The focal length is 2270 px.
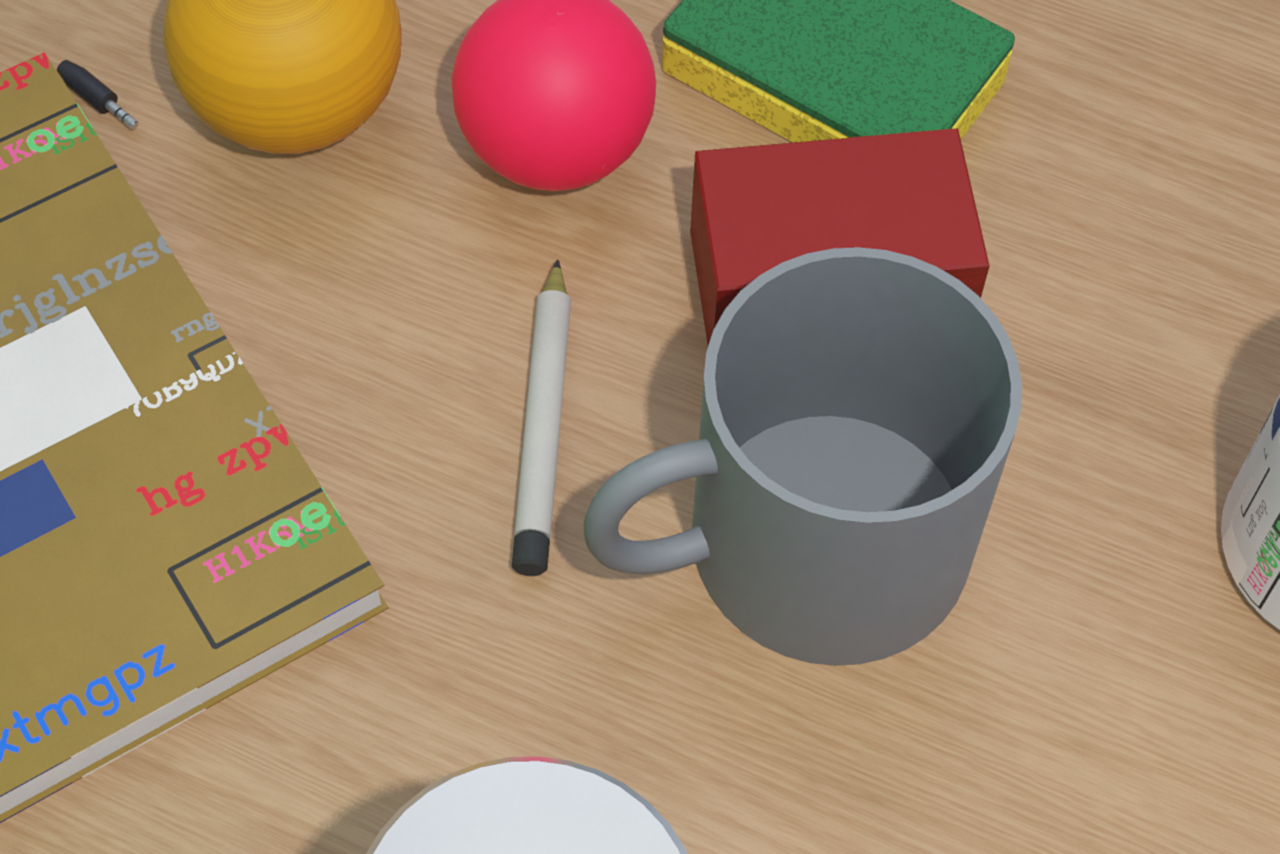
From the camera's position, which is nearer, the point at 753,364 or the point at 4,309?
the point at 753,364

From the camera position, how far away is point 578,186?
2.430 feet

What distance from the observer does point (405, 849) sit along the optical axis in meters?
0.503

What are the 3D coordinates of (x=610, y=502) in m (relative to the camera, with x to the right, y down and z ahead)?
(-0.008, 0.021, 0.623)

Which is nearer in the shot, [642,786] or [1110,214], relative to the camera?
[642,786]

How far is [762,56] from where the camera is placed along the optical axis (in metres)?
0.758

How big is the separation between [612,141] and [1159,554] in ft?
0.702

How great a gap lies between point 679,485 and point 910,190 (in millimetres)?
117

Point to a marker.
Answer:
[542, 428]

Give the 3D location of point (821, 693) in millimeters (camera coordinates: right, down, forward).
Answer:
(54, 79, 674)

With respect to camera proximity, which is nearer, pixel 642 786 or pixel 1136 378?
pixel 642 786

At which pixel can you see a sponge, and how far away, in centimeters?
(840,63), 75.7 centimeters

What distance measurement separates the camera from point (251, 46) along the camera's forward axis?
2.330ft

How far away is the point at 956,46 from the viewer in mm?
761

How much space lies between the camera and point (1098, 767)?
2.180 ft

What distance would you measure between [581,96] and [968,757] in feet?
0.770

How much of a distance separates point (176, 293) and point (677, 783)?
0.223 m

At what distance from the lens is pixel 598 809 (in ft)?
1.667

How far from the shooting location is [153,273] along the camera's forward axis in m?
0.723
